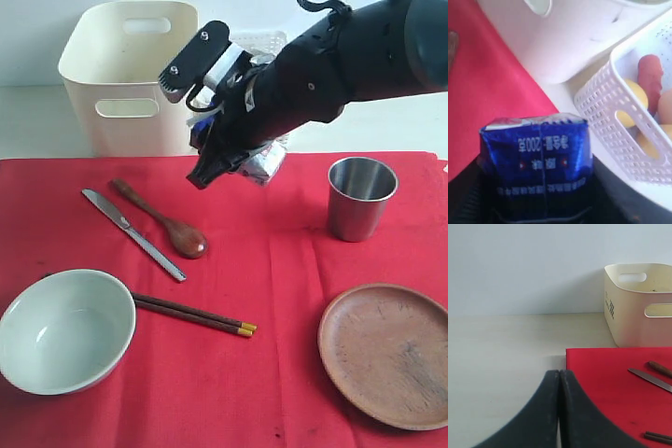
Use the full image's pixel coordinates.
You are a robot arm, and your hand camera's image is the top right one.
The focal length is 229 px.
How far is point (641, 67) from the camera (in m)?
0.293
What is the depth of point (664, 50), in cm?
34.2
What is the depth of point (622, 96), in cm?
19.6
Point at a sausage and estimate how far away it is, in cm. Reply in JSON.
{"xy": [650, 76], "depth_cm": 28.0}
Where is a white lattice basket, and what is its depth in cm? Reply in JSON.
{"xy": [620, 116], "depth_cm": 22.1}
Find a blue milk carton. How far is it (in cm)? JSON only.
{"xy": [536, 154], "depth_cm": 8.1}
